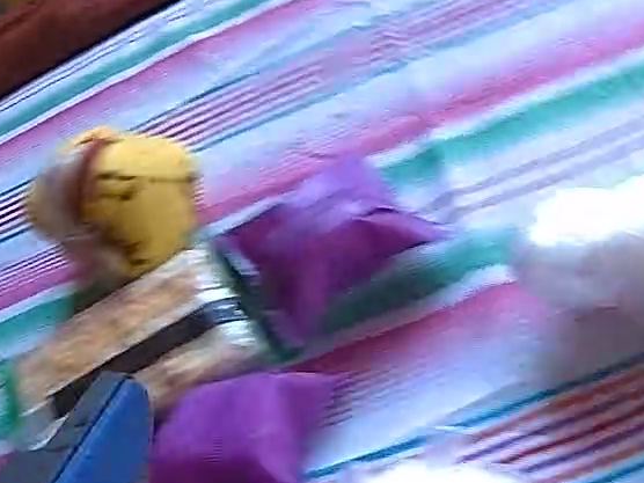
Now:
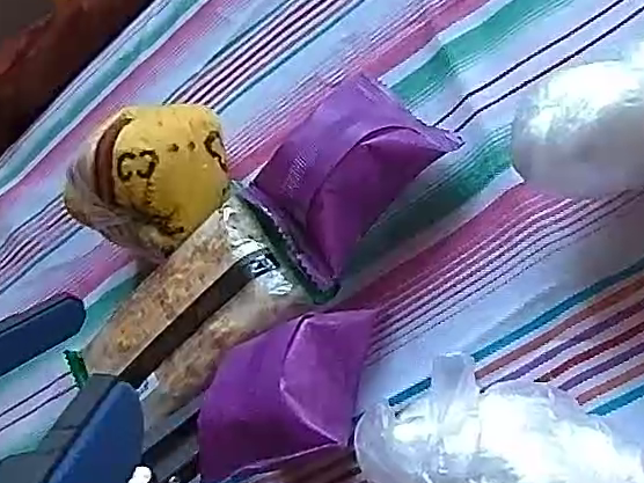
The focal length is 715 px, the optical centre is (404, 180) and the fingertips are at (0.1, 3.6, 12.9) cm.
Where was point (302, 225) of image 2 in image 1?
[281, 283]
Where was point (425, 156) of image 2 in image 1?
[408, 242]
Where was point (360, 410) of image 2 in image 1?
[312, 468]
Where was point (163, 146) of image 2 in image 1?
[146, 175]
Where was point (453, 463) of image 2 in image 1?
out of view
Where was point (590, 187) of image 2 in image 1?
[579, 299]
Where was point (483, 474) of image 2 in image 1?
out of view
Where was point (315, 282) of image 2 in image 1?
[281, 340]
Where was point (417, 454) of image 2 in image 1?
out of view
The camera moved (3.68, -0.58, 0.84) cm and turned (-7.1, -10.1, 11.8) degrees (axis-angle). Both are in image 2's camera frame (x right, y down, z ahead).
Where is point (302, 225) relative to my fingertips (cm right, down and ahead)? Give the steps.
Same point in image 1: (281, 283)
Lens distortion: small
With the camera's turn undone = (281, 283) rotated by (7.1, 10.1, -11.8) degrees = (422, 203)
Shift in x = 422 - 302 = 120 px
Pixels from centre = 422 - 404 = 18 px
Depth = (focal length * move right - pixels from centre * move ahead) / shift = (715 * 3.68 - 18 * 0.84) / 120 = (2631.2 - 15.12) / 120 = 2616.08 / 120 = 21.8 cm
Right of the camera = (x - centre x) * depth / focal length = (302 - 404) * 21.8 / 715 = -3.1 cm
Down from the camera = (y - centre y) * depth / focal length = (225 - 180) * 21.8 / 715 = 1.4 cm
Offset = (right, down, depth) - fingertips = (-3.1, 1.4, 21.8) - (0.1, 3.6, 12.9) = (-3.2, -2.2, 8.9) cm
Between the fingers? no
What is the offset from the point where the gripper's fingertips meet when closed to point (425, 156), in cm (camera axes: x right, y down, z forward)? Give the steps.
Same point in image 1: (408, 242)
Lens distortion: small
With the camera's turn undone = (408, 242) rotated by (7.1, 10.1, -11.8) degrees = (538, 139)
Shift in x = 538 - 425 = 113 px
Pixels from centre = 538 - 404 = 134 px
Depth = (focal length * move right - pixels from centre * move ahead) / shift = (715 * 3.68 - 134 * 0.84) / 113 = (2631.2 - 112.56) / 113 = 2518.64 / 113 = 22.3 cm
Right of the camera = (x - centre x) * depth / focal length = (425 - 404) * 22.3 / 715 = 0.7 cm
Down from the camera = (y - centre y) * depth / focal length = (156 - 180) * 22.3 / 715 = -0.7 cm
Offset = (right, down, depth) - fingertips = (0.7, -0.7, 22.3) - (0.1, 3.6, 12.9) = (0.6, -4.3, 9.4) cm
Between the fingers? no
